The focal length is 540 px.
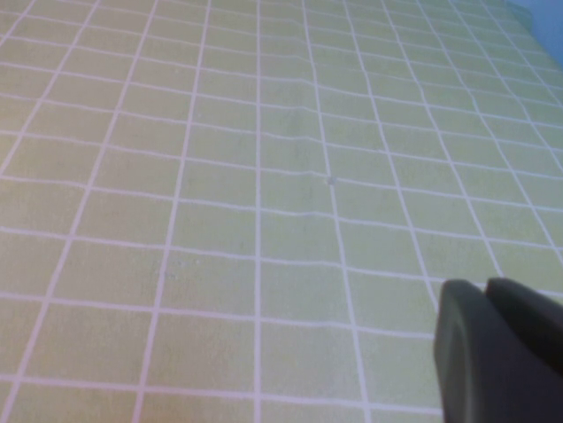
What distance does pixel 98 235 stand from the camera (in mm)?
319

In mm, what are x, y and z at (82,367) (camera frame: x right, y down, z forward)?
(-95, 74, 256)

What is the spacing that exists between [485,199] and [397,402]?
0.209 metres

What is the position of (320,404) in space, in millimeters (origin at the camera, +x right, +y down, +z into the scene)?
(19, 96, 266)

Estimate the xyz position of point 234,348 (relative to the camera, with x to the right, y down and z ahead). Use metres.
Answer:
(-0.025, 0.072, 0.283)

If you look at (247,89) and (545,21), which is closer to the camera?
(247,89)

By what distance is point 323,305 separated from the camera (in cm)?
32.2

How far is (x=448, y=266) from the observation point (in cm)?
37.1

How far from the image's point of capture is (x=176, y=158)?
1.236ft

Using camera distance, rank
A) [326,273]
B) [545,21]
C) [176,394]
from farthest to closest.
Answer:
[545,21] > [326,273] > [176,394]

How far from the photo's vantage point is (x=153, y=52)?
463 mm

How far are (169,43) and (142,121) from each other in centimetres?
12.0

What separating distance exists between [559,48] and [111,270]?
625mm

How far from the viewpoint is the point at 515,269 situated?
377mm

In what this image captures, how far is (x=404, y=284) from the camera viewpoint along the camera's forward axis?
1.154ft

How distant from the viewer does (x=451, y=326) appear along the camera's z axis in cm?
10.9

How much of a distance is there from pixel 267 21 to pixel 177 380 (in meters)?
0.406

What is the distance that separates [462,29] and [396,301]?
1.423ft

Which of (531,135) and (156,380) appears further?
(531,135)

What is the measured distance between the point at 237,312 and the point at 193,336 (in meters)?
0.031

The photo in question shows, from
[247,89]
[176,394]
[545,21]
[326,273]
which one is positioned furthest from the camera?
[545,21]

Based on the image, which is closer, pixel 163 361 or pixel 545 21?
pixel 163 361

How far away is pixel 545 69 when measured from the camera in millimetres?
625
